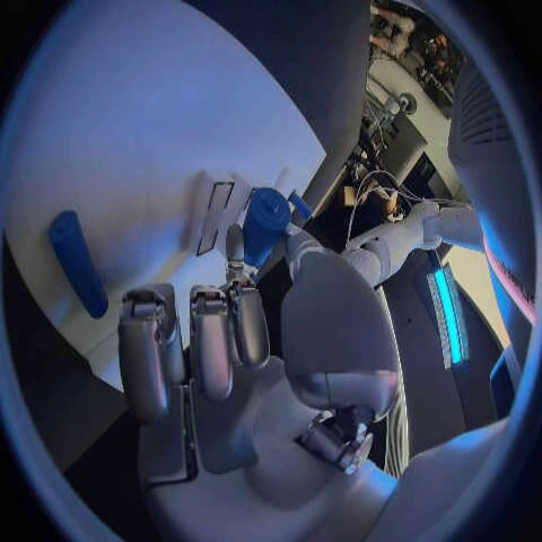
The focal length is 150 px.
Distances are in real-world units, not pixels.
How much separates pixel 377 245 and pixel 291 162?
291 millimetres

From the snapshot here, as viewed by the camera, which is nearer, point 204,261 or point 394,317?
point 204,261

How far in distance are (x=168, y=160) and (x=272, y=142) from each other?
96mm

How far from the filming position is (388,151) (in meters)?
0.870

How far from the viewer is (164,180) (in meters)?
0.066

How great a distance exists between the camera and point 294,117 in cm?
11.8

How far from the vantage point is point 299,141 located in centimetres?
15.6

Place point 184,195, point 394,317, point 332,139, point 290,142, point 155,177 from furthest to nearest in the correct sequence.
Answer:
point 394,317 > point 332,139 > point 290,142 > point 184,195 > point 155,177

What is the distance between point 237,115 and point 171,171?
0.050 meters

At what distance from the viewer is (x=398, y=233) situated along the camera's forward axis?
321 millimetres

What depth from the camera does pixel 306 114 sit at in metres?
0.128

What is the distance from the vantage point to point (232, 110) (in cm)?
7.0

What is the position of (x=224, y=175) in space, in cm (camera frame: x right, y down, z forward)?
(-3.1, -5.5, 10.0)

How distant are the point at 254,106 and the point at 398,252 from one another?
0.427 m

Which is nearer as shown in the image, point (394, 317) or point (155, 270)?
point (155, 270)

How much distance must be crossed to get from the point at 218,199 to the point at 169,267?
0.204ft

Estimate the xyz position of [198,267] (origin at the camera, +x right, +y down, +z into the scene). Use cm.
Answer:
(-7.3, -0.3, 15.1)

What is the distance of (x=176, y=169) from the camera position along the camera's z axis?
0.069 m

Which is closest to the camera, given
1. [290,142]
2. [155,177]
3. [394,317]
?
[155,177]

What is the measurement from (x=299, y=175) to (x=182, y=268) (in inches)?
8.09

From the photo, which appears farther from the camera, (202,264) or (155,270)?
(202,264)

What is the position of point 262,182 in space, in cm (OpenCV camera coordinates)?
(-0.5, -7.6, 15.2)

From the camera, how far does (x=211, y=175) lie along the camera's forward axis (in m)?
0.091
